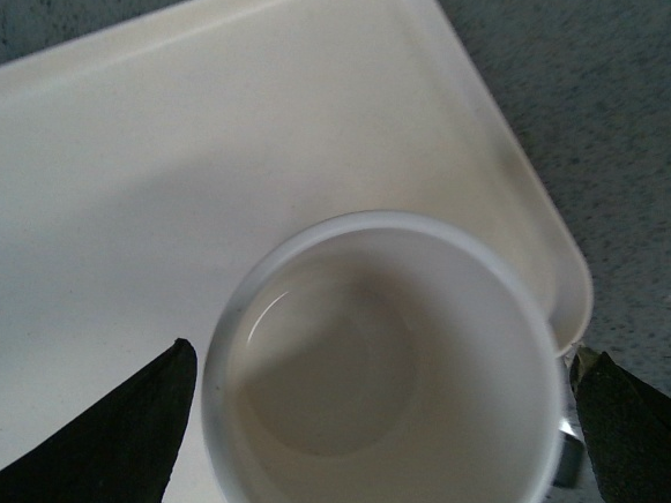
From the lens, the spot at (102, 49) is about 207 mm away.
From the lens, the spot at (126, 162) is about 201 mm away.
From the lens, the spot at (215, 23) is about 220 mm away.
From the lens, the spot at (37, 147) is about 195 mm away.
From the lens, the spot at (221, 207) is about 203 mm away.
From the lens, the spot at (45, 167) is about 194 mm away.
